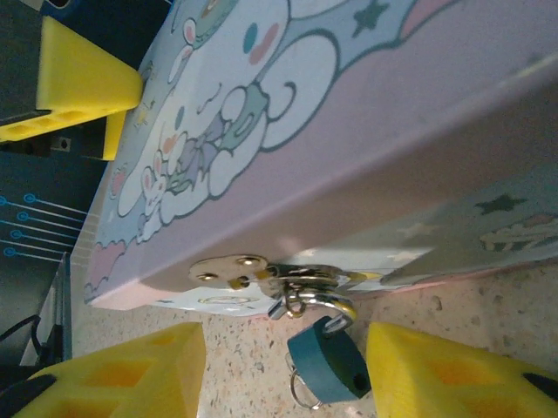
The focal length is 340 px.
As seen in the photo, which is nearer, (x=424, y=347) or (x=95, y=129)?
(x=424, y=347)

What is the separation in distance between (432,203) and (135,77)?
14.1 cm

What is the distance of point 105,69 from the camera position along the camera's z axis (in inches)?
5.43

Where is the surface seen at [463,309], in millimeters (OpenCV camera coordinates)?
(52, 27, 96)

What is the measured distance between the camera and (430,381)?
0.062 meters

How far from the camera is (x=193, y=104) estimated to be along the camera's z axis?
0.294 feet

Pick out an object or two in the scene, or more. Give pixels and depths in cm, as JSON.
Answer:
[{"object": "padlock", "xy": [327, 366], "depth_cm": 10.2}]

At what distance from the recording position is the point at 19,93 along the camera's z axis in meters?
0.126

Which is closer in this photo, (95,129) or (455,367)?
(455,367)

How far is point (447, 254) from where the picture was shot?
7.2 centimetres

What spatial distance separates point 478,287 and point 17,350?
86.6cm

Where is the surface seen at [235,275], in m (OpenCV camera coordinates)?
(-0.010, 0.014, 0.077)

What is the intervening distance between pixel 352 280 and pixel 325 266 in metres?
0.018

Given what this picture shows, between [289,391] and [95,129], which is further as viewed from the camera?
[95,129]

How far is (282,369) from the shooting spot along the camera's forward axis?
141 millimetres

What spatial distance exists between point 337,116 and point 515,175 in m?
0.024

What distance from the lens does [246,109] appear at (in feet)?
0.213

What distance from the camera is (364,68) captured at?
4.3cm
